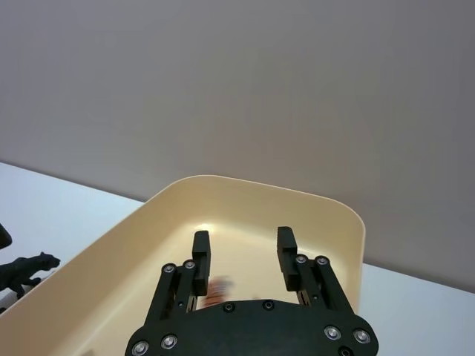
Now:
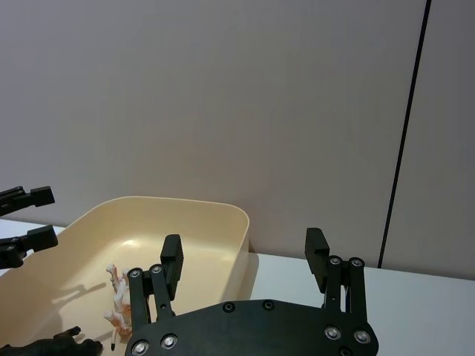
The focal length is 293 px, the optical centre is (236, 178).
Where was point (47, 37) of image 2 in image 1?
out of view
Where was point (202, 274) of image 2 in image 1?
hidden
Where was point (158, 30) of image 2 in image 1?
out of view
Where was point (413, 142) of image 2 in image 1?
out of view
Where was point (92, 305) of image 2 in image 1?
hidden
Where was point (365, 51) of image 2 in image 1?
out of view
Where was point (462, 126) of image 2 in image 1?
out of view
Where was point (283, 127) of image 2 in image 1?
[443, 106]
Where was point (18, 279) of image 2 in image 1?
[91, 260]
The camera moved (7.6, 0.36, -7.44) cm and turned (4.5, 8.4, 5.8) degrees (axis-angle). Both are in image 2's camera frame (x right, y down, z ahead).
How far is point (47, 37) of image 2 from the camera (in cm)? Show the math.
In image 1: out of view, so can't triangulate
Depth ≈ 37.1 cm
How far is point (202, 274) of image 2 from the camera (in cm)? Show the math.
In image 1: hidden, so can't triangulate
Depth ≈ 41.5 cm
